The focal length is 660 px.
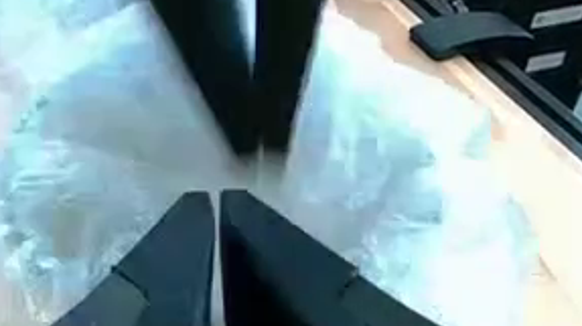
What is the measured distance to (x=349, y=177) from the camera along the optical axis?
5.20 inches

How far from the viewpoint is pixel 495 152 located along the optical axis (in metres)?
0.28

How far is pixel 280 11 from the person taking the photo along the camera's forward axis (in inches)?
4.36

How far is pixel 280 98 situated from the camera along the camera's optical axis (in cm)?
12.3

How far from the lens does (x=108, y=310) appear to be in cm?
6.4

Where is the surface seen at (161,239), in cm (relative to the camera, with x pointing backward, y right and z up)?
(-8.3, -1.7, -1.0)

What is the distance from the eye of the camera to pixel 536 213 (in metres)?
0.26

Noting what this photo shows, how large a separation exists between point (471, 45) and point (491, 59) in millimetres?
12

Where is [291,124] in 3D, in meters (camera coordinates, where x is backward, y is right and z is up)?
(-0.128, -0.001, 0.007)

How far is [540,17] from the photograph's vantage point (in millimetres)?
451

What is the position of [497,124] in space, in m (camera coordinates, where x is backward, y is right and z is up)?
(-0.294, 0.083, 0.017)

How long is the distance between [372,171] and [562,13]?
1.224 ft

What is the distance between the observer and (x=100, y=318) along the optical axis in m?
0.06

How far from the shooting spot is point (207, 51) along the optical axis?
115mm
